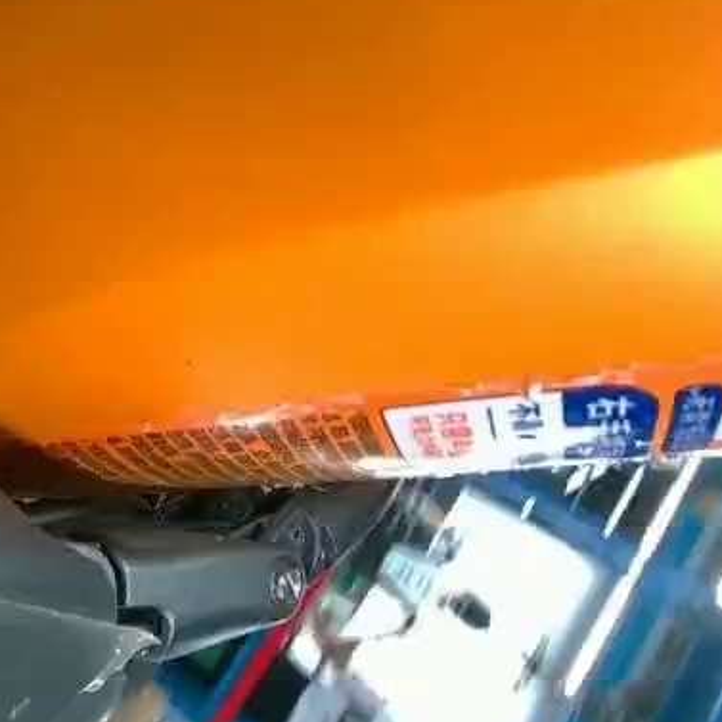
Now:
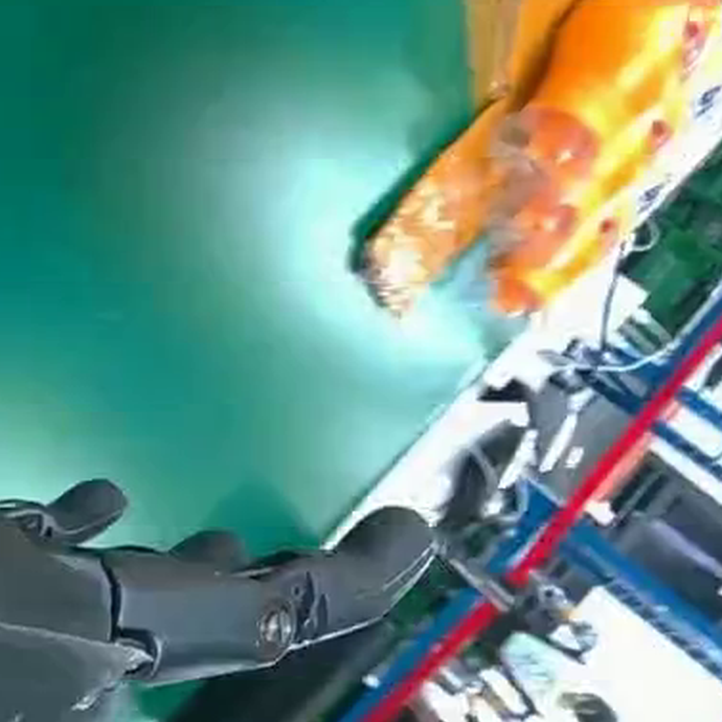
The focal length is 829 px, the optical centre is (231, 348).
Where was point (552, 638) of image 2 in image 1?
[423, 546]
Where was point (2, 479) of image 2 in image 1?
out of view
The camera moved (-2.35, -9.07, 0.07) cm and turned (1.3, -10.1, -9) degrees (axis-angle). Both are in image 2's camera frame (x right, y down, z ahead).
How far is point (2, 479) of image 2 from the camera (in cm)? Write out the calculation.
In image 1: out of view, so can't triangulate
Depth ≈ 38.9 cm
